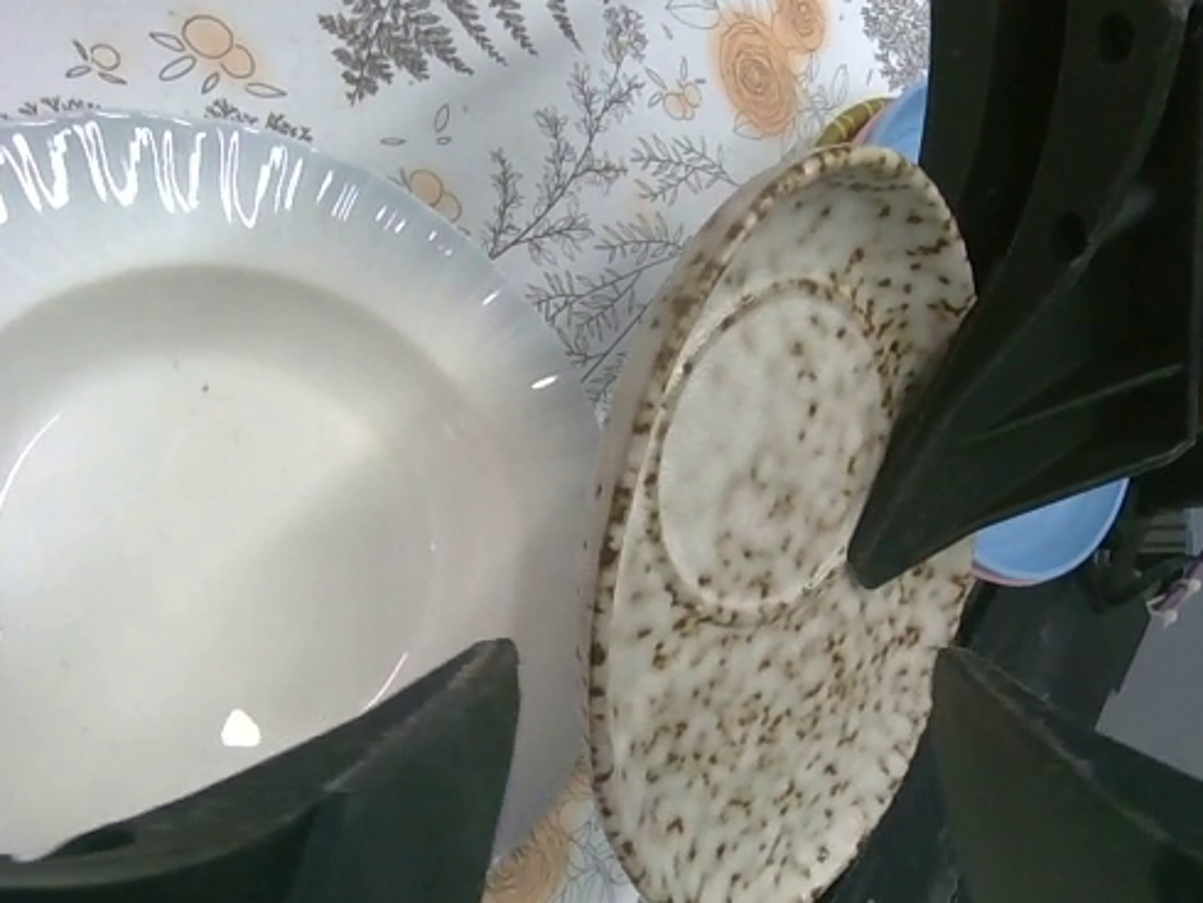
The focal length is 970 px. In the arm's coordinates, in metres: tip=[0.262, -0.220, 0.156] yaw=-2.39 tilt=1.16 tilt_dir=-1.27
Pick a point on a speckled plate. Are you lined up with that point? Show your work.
Speckled plate: at (759, 688)
Where the gripper would land, going straight down: (621, 661)
Gap right in the image ≈ 0.042 m
Gap up in the image ≈ -0.006 m
Image right, in the arm's axes = (cos(yaw), sin(yaw)) = (cos(-2.39), sin(-2.39)) = (-0.731, -0.683)
Image up, in the arm's axes = (-sin(yaw), cos(yaw)) = (0.683, -0.731)
Move = gap right × image right + gap up × image up = 0.042 × (-0.731, -0.683) + (-0.006) × (0.683, -0.731) = (-0.035, -0.024) m
New position = tip + move = (0.262, -0.220) + (-0.035, -0.024) = (0.227, -0.244) m
Distance to move = √((-0.035)² + (-0.024)²) = 0.042 m
Lined up (within 0.02 m)? 0.042 ≥ 0.02, so no
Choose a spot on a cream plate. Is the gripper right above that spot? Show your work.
Cream plate: at (278, 447)
Where the gripper would land, going straight down: (621, 661)
Gap right in the image ≈ -0.022 m
Gap up in the image ≈ 0.050 m
Image right, in the arm's axes = (cos(yaw), sin(yaw)) = (cos(-2.39), sin(-2.39)) = (-0.731, -0.683)
Image up, in the arm's axes = (-sin(yaw), cos(yaw)) = (0.683, -0.731)
Move = gap right × image right + gap up × image up = -0.022 × (-0.731, -0.683) + 0.050 × (0.683, -0.731) = (0.050, -0.022) m
New position = tip + move = (0.262, -0.220) + (0.050, -0.022) = (0.312, -0.242) m
Distance to move = √(0.050² + (-0.022)²) = 0.055 m
Lined up (within 0.02 m)? 0.055 ≥ 0.02, so no
